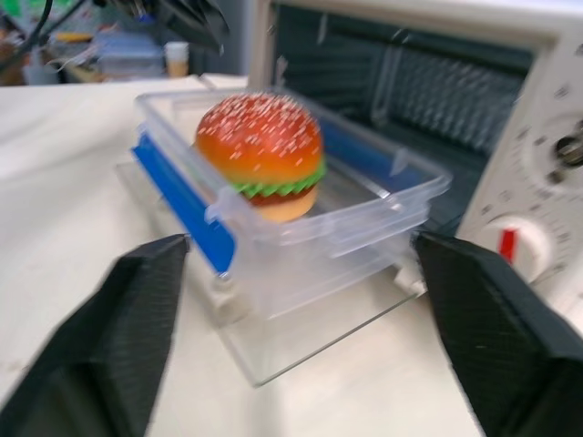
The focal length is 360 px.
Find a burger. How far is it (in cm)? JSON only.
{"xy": [260, 138], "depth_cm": 23.3}
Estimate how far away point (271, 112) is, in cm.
24.9
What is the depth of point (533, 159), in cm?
19.4
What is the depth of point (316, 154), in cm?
25.0
